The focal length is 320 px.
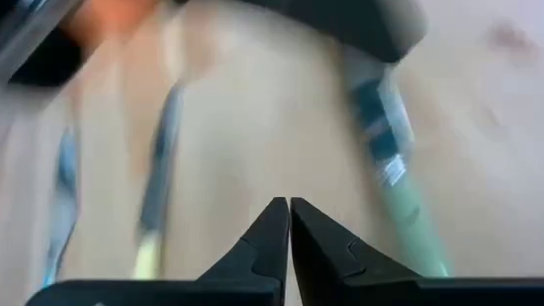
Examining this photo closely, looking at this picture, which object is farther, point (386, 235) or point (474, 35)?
point (474, 35)

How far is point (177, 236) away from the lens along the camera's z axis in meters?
0.18

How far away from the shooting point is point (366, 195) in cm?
14.5

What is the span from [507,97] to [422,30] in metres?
0.06

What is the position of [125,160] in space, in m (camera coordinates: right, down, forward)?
(-0.102, 0.006, 0.220)

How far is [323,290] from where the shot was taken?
0.230ft

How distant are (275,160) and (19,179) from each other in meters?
0.24

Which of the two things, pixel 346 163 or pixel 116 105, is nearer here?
pixel 346 163

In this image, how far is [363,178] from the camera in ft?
0.49

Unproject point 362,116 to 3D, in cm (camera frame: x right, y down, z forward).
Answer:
(4.5, -1.8, 16.2)

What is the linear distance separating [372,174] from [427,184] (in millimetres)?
23

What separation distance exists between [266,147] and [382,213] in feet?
0.23

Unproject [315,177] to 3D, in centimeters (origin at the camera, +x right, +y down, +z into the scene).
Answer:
(2.1, 1.2, 15.8)

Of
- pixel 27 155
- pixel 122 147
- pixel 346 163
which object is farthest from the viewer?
pixel 27 155

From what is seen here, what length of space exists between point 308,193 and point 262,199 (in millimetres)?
24

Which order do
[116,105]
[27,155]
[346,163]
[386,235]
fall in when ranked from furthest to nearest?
[27,155]
[116,105]
[346,163]
[386,235]

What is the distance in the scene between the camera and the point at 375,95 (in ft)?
0.54

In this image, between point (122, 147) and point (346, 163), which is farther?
point (122, 147)

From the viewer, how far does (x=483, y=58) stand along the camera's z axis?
150 millimetres

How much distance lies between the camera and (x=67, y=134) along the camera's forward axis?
10.38 inches

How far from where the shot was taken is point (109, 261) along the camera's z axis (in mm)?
188

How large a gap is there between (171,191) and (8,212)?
0.17 m

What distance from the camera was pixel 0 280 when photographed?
0.721 ft
